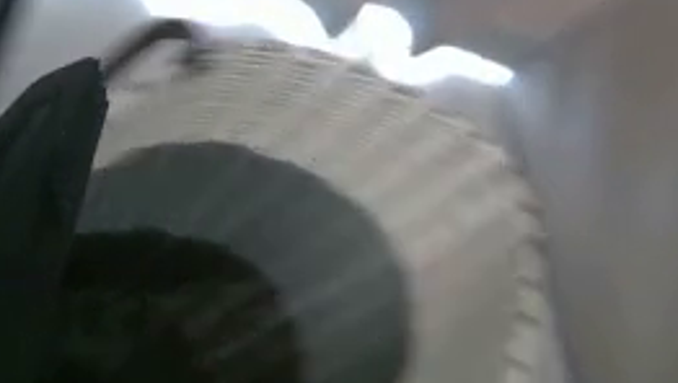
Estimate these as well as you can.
Depth-wise, the point at (601, 91) or the point at (117, 345): which comes first?
The point at (117, 345)
How do the point at (632, 247) and the point at (288, 249) compare, which is closer to the camera?
The point at (288, 249)
What depth would a depth sensor at the camera report for the point at (135, 257) in inches? No need to be exact.
31in
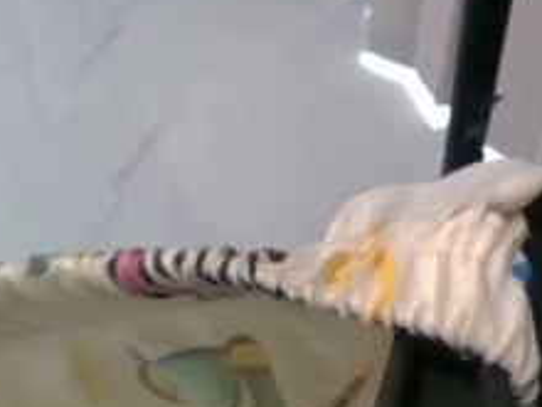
Depth-wise, the point at (121, 75) or the point at (240, 230): which comes first?
The point at (240, 230)
How do the point at (355, 35) and the point at (232, 205) compare, which is closer to the camera?
The point at (232, 205)
What depth would a depth sensor at the camera report for the point at (20, 225) in inches? No need to be exact.
57in
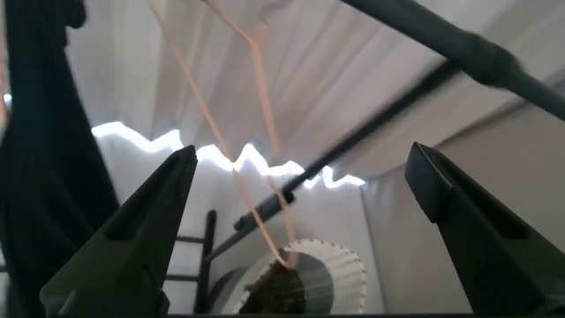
Depth-wise, the point at (123, 104) or the point at (516, 41): which comes first?
The point at (516, 41)
How do the point at (337, 266) and the point at (149, 13) compare, which is closer to the camera?
The point at (149, 13)
What depth would a depth sensor at the camera report for the point at (116, 81) in inches? No need to be exact.
36in
